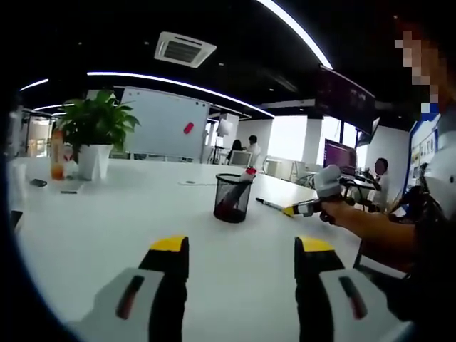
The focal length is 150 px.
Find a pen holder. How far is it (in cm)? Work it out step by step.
Pixel: (231, 196)
Edge pixels: (216, 197), (248, 199)
Span in the image = sqrt((248 - 216)^2 + (199 - 197)^2) = 32 px
Real span ≈ 7.3 cm
Distance = focal length * real span / span in the image = 150 * 7.3 / 32 = 34.2 cm
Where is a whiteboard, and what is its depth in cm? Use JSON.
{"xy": [164, 114], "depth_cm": 119.1}
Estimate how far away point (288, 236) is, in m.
0.30
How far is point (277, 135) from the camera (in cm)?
510.6
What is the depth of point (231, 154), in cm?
303.9
